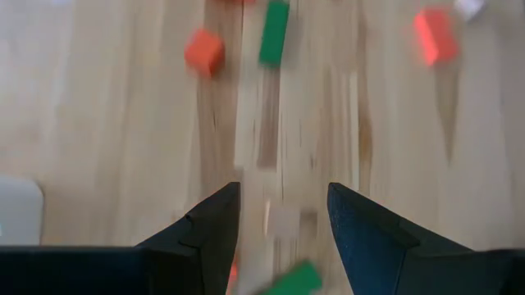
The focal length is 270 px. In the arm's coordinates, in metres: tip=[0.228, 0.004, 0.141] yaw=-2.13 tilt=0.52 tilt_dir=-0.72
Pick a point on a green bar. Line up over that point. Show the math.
Green bar: pixel (274, 33)
Spot straight below the gripper: (261, 194)
Gap right in the image ≈ 0.013 m
Gap up in the image ≈ 0.169 m
Image right, in the arm's axes = (cos(yaw), sin(yaw)) = (cos(-2.13), sin(-2.13)) = (-0.531, -0.848)
Image up, in the arm's axes = (-sin(yaw), cos(yaw)) = (0.848, -0.531)
Move = gap right × image right + gap up × image up = 0.013 × (-0.531, -0.848) + 0.169 × (0.848, -0.531) = (0.136, -0.101) m
New position = tip + move = (0.228, 0.004) + (0.136, -0.101) = (0.364, -0.097) m
Length of the move = √(0.136² + (-0.101)²) = 0.169 m
Lined up before the move (within 0.02 m)? 0.169 ≥ 0.02, so no
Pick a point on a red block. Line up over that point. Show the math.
Red block: pixel (432, 20)
Spot straight below the gripper: (261, 194)
Gap right in the image ≈ 0.201 m
Gap up in the image ≈ 0.200 m
Image right, in the arm's axes = (cos(yaw), sin(yaw)) = (cos(-2.13), sin(-2.13)) = (-0.531, -0.848)
Image up, in the arm's axes = (-sin(yaw), cos(yaw)) = (0.848, -0.531)
Move = gap right × image right + gap up × image up = 0.201 × (-0.531, -0.848) + 0.200 × (0.848, -0.531) = (0.063, -0.277) m
New position = tip + move = (0.228, 0.004) + (0.063, -0.277) = (0.291, -0.273) m
Length of the move = √(0.063² + (-0.277)²) = 0.284 m
Lined up before the move (within 0.02 m)? 0.284 ≥ 0.02, so no
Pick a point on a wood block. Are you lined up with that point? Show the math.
Wood block: pixel (205, 48)
Spot straight below the gripper: (261, 194)
Gap right in the image ≈ -0.056 m
Gap up in the image ≈ 0.140 m
Image right, in the arm's axes = (cos(yaw), sin(yaw)) = (cos(-2.13), sin(-2.13)) = (-0.531, -0.848)
Image up, in the arm's axes = (-sin(yaw), cos(yaw)) = (0.848, -0.531)
Move = gap right × image right + gap up × image up = -0.056 × (-0.531, -0.848) + 0.140 × (0.848, -0.531) = (0.148, -0.027) m
New position = tip + move = (0.228, 0.004) + (0.148, -0.027) = (0.376, -0.023) m
Length of the move = √(0.148² + (-0.027)²) = 0.150 m
Lined up (within 0.02 m)? 0.150 ≥ 0.02, so no
